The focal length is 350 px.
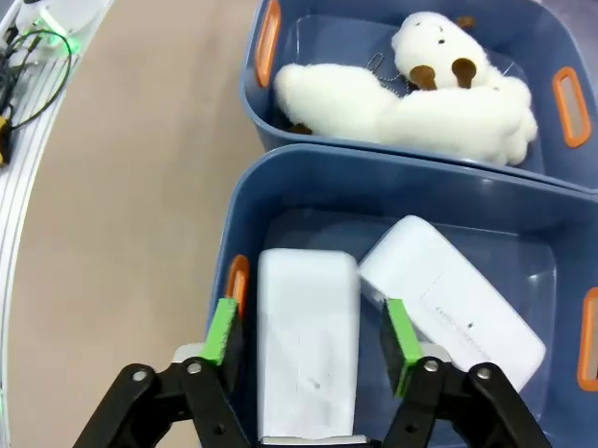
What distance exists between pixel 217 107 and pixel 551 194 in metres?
0.276

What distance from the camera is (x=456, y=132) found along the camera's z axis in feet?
0.707

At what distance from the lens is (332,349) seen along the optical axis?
173 mm

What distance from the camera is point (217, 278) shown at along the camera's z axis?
0.166 meters

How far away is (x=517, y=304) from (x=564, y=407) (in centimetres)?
10.4

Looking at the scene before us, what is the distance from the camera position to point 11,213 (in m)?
0.431

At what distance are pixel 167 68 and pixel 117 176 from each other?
12.3 centimetres

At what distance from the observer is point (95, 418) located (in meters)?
0.073

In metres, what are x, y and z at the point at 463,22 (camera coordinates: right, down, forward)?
(0.164, -0.201, 0.280)

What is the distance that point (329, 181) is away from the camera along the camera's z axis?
212 millimetres

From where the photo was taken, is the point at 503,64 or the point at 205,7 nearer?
the point at 503,64

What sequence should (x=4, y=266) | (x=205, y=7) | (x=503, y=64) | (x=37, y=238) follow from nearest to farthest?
(x=37, y=238) < (x=503, y=64) < (x=205, y=7) < (x=4, y=266)

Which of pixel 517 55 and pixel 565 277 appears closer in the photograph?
pixel 565 277

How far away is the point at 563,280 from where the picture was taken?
0.779 feet

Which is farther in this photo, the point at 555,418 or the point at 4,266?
the point at 4,266

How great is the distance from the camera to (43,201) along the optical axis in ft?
0.916

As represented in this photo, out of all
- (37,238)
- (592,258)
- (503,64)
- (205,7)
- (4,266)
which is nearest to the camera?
(592,258)

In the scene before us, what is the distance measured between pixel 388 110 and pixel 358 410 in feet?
0.719

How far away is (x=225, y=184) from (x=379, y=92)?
5.57 inches

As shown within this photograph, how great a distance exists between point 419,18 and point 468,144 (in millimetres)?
130

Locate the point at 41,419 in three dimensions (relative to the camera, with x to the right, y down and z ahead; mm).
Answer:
(-241, 182, 224)

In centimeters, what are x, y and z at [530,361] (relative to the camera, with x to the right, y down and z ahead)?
(13.8, 8.2, 16.5)

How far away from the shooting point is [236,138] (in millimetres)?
291
